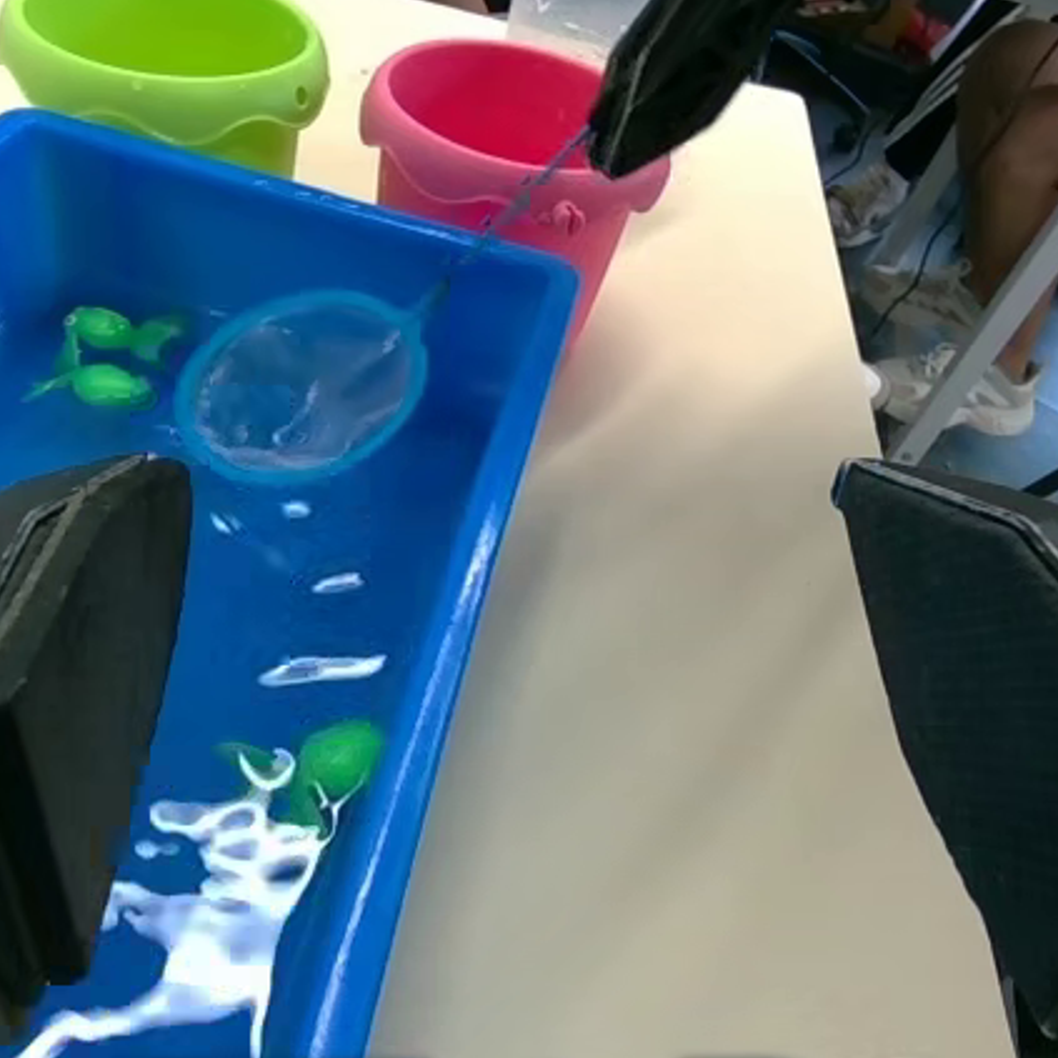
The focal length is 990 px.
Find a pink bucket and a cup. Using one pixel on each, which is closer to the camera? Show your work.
Pink bucket: at (453, 163), depth: about 31.6 cm
Cup: at (181, 56), depth: about 39.0 cm
Comparison: 31.6 < 39.0
Closer to the camera: pink bucket
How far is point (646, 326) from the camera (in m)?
0.436
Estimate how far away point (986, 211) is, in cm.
117.1
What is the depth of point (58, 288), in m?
0.339
